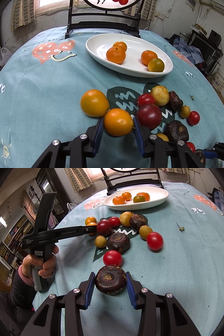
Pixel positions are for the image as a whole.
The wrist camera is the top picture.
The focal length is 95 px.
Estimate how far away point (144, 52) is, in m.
0.221
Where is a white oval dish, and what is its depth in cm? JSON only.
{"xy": [102, 38], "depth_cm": 28.6}
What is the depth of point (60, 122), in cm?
11.4
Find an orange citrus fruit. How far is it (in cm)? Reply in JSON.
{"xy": [118, 122], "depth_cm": 10.6}
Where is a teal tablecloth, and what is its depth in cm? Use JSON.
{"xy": [41, 97], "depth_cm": 12.7}
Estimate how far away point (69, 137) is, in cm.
10.5
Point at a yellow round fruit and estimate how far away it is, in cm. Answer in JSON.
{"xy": [160, 95], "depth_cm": 15.2}
